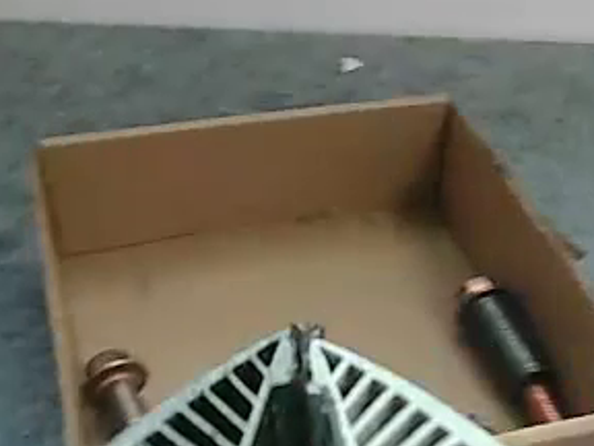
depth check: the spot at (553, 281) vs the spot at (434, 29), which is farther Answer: The spot at (434, 29)
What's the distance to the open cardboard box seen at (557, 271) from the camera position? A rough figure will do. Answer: 29 centimetres
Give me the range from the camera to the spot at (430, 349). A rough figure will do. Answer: 32 centimetres
